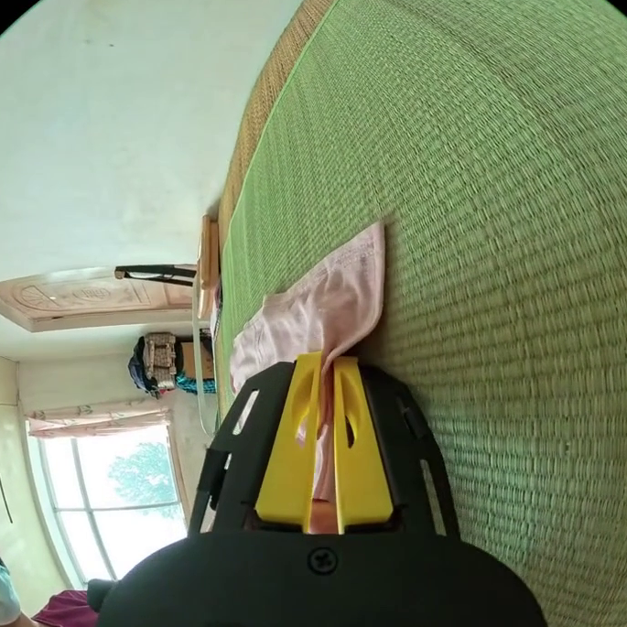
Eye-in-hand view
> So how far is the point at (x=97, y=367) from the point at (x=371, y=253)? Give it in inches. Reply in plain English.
In the real scene, the point at (x=97, y=367) and the point at (x=371, y=253) are separated by 176.1 inches, point to point.
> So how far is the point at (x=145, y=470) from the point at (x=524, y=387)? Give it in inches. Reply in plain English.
In the real scene, the point at (x=145, y=470) and the point at (x=524, y=387) are separated by 184.5 inches, point to point.
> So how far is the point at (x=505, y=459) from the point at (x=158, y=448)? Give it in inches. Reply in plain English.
In the real scene, the point at (x=505, y=459) and the point at (x=158, y=448) are separated by 177.4 inches, point to point.
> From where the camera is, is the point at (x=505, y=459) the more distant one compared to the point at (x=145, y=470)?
Nope
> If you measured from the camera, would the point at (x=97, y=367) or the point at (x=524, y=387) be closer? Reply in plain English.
Looking at the point at (x=97, y=367) and the point at (x=524, y=387), the camera sits closer to the point at (x=524, y=387).
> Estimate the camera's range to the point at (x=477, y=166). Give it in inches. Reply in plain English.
The point at (x=477, y=166) sits 4.9 inches from the camera.
